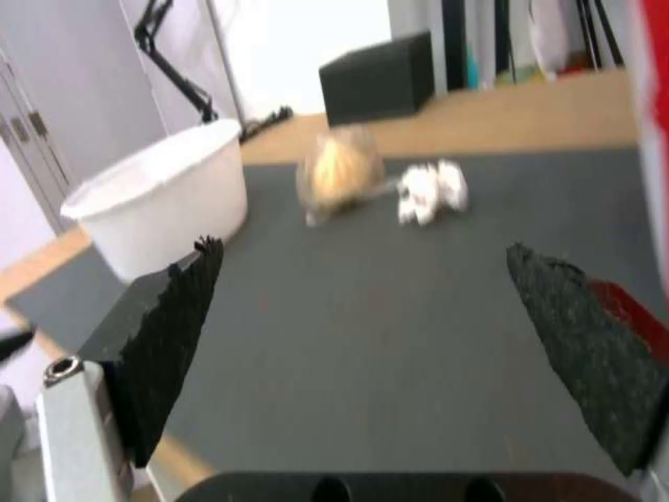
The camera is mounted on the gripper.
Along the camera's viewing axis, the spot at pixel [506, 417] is 19.1 cm out.
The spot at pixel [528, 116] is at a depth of 48.4 cm.
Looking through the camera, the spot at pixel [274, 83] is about 96.1 cm away.
